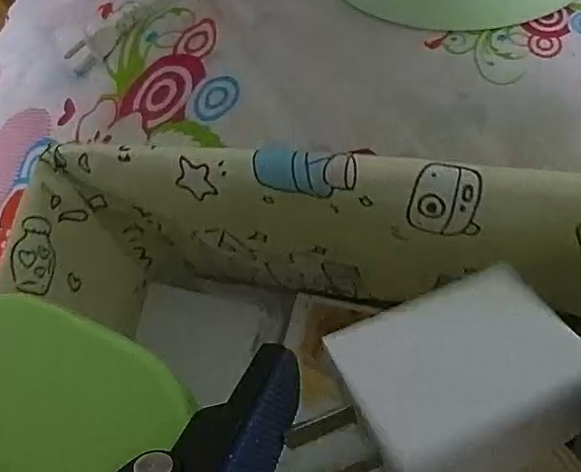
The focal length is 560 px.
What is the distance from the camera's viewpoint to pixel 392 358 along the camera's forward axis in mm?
102

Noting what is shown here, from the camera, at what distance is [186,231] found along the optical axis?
0.581ft

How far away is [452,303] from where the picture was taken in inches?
4.10

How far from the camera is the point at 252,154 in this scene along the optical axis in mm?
140

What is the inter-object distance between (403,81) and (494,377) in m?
0.189

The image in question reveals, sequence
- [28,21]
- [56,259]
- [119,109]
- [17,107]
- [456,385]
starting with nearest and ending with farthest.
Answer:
[456,385], [56,259], [119,109], [17,107], [28,21]

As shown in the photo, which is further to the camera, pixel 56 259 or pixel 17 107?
pixel 17 107

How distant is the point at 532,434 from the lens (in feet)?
0.310

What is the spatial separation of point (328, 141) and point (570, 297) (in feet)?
0.449

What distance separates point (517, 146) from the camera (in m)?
0.224

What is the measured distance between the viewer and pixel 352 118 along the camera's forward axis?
25.5 cm

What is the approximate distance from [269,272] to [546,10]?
19.1 cm

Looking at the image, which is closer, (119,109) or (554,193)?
(554,193)

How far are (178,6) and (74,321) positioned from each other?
25.6 centimetres

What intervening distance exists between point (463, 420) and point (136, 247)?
147 mm

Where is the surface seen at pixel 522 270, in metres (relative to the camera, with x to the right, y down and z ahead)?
(0.062, 0.010, 0.141)

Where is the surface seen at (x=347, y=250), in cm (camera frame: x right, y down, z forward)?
(1.6, 0.4, 16.0)

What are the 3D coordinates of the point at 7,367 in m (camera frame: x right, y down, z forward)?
(-0.075, 0.033, 0.128)

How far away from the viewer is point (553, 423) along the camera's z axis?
0.309 ft

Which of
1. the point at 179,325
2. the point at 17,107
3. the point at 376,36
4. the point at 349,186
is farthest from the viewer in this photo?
the point at 17,107

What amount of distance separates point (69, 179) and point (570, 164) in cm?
19.6

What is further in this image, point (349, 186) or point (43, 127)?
point (43, 127)

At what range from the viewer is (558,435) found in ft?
0.321
